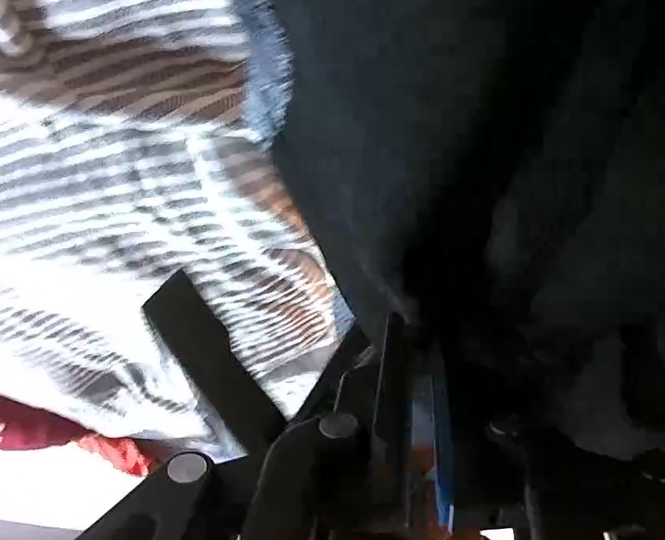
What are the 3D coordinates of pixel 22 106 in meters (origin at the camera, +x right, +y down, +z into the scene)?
(-0.157, -0.071, 0.196)

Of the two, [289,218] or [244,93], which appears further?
[289,218]

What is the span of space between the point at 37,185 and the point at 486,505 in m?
0.319

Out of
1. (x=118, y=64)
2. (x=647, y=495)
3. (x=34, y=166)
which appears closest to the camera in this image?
(x=647, y=495)

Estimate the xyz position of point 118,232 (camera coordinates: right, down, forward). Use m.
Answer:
(-0.147, -0.021, 0.312)

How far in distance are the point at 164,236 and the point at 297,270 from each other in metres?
0.112

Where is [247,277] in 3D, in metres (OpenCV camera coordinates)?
(-0.066, 0.007, 0.375)

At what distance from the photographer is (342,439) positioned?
76 millimetres

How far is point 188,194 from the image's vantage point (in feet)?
0.965

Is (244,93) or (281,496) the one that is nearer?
(281,496)

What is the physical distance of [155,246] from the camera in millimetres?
326

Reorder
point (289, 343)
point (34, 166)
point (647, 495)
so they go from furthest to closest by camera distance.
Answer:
point (289, 343), point (34, 166), point (647, 495)

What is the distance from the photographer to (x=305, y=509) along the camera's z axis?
58 millimetres

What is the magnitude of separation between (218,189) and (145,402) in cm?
43.8

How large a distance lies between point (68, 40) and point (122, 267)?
0.613ft

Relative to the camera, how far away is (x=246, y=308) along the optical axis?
0.412m

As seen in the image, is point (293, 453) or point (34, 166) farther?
point (34, 166)

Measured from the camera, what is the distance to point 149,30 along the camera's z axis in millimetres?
198

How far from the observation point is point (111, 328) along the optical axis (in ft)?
1.468

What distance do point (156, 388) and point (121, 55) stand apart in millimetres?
476

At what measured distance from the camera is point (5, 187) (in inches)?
10.99

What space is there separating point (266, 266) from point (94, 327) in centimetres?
21.3

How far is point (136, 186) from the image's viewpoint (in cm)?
28.2
